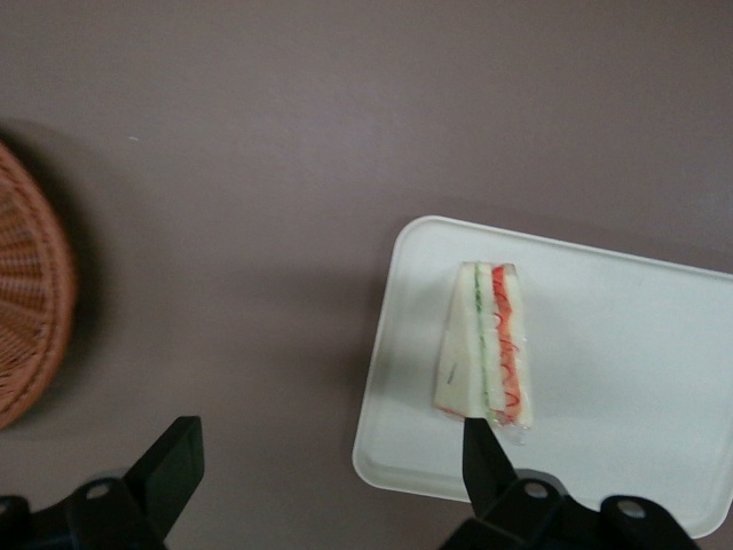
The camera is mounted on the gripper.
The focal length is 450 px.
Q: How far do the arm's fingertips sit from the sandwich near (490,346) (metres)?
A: 0.226 metres
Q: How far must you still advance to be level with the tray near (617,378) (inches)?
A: 9.6 inches
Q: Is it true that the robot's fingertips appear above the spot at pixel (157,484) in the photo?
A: yes
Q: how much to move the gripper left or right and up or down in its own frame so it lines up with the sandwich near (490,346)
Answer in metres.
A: 0.112 metres right and 0.034 metres down
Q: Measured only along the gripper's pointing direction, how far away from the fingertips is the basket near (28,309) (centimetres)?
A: 23.0 centimetres
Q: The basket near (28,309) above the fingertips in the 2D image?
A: yes
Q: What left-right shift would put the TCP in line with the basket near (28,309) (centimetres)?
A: 28.9 centimetres left
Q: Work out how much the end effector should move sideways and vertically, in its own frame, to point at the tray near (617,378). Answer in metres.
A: 0.249 metres right and 0.082 metres down
